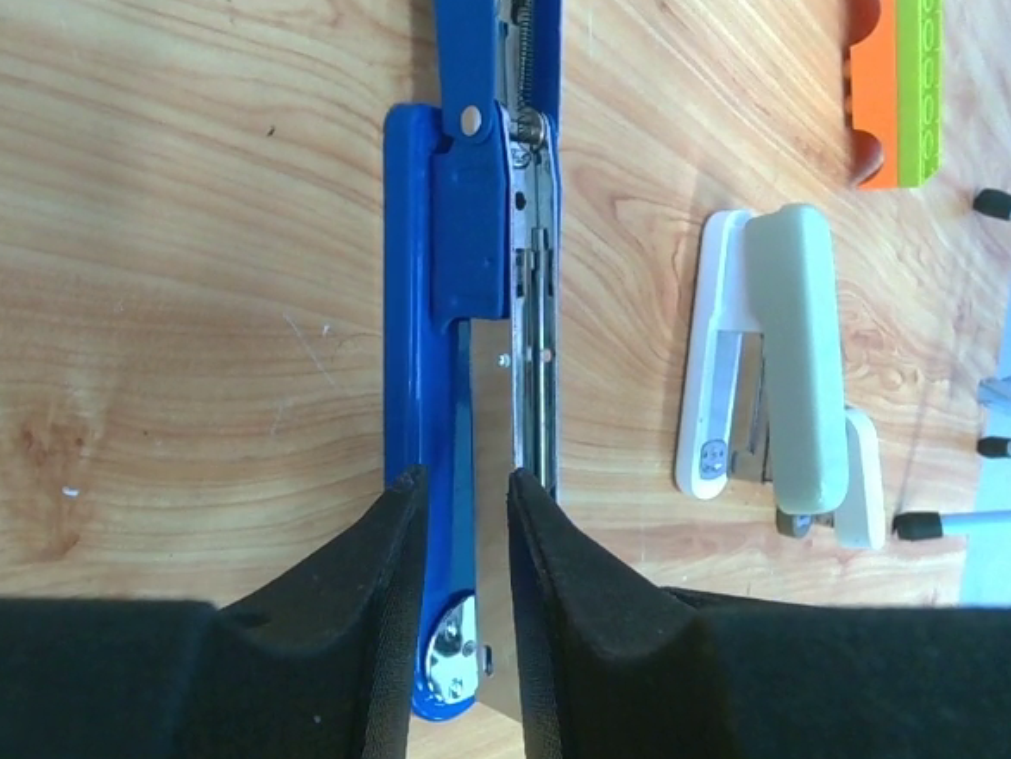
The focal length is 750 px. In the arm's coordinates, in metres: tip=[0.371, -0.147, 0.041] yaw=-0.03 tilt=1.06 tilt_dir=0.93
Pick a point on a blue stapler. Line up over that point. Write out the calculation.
Blue stapler: at (473, 190)
Spot straight below the gripper: (363, 459)
Offset right in the picture ≈ 0.010 m
Offset up in the picture ≈ 0.059 m
Picture right, in the arm's axes = (cos(yaw), sin(yaw)) = (cos(-0.03), sin(-0.03)) = (1.000, -0.030)
Picture up, in the arm's axes = (-sin(yaw), cos(yaw)) = (0.030, 1.000)
Move = offset right × picture right + offset up × picture up = 0.010 × (1.000, -0.030) + 0.059 × (0.030, 1.000) = (0.012, 0.059) m
New position = tip + move = (0.371, -0.147) + (0.012, 0.059) = (0.383, -0.088) m
Distance to move = √(0.012² + 0.059²) = 0.060 m
Lined up before the move (within 0.02 m)? 0.060 ≥ 0.02, so no
